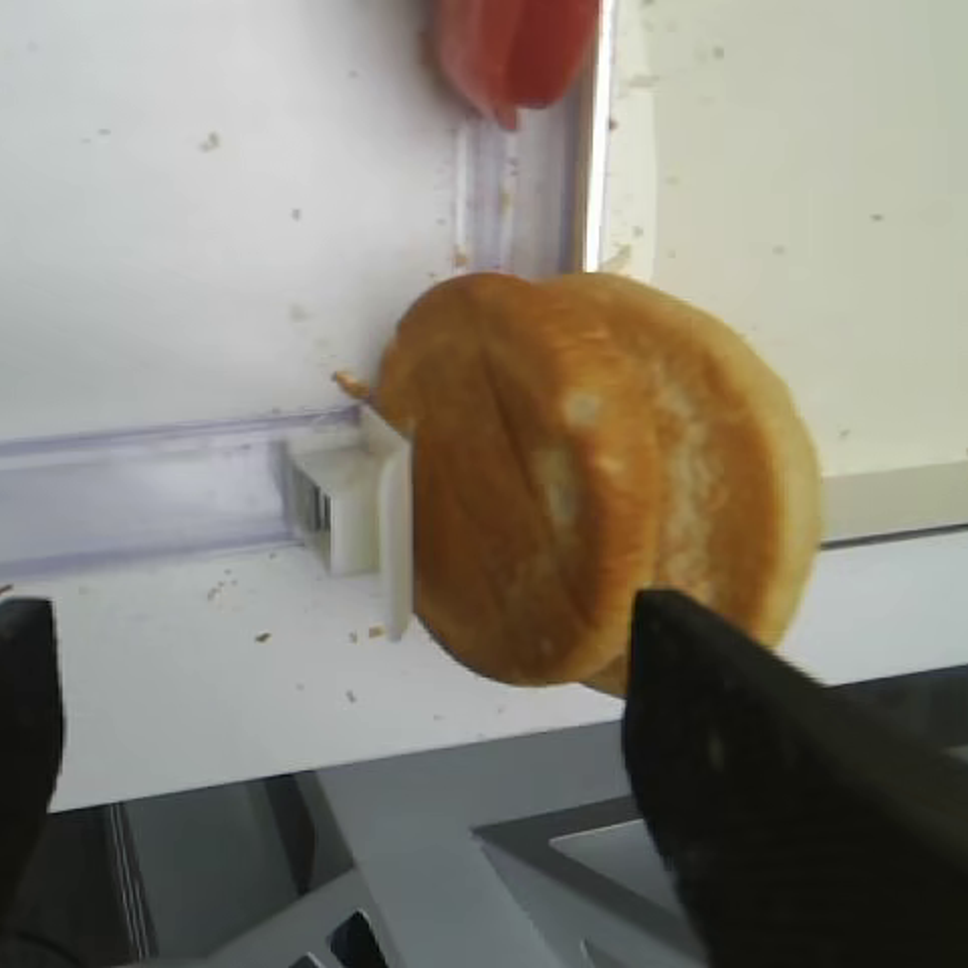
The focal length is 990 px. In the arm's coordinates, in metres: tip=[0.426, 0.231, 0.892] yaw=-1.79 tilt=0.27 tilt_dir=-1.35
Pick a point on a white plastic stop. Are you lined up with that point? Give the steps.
White plastic stop: at (368, 513)
Going straight down, the gripper lands at: (211, 422)
Gap right in the picture ≈ 0.027 m
Gap up in the picture ≈ -0.011 m
Picture right, in the arm's axes = (cos(yaw), sin(yaw)) = (cos(-1.79), sin(-1.79)) = (-0.217, -0.976)
Picture up, in the arm's axes = (-sin(yaw), cos(yaw)) = (0.976, -0.217)
Move = gap right × picture right + gap up × picture up = 0.027 × (-0.217, -0.976) + (-0.011) × (0.976, -0.217) = (-0.017, -0.024) m
New position = tip + move = (0.426, 0.231) + (-0.017, -0.024) = (0.409, 0.207) m
Distance to move = √((-0.017)² + (-0.024)²) = 0.029 m
Lined up (within 0.02 m)? 0.029 ≥ 0.02, so no
